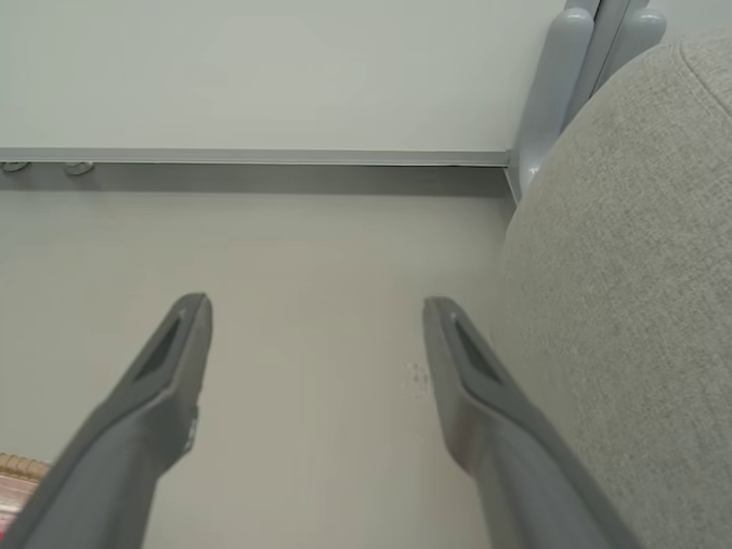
In this image, pixel (698, 495) is behind pixel (471, 387) by roughly 9.4 cm.
The distance between the lens and pixel (259, 179) is 68.8 cm.
The range from the camera to pixel (653, 313) is 21.6 cm.
Subtracting the depth of pixel (678, 1) from that of pixel (377, 224) gives 12.8 cm.
The camera's distance to pixel (475, 461) comes out to 8.5 cm.
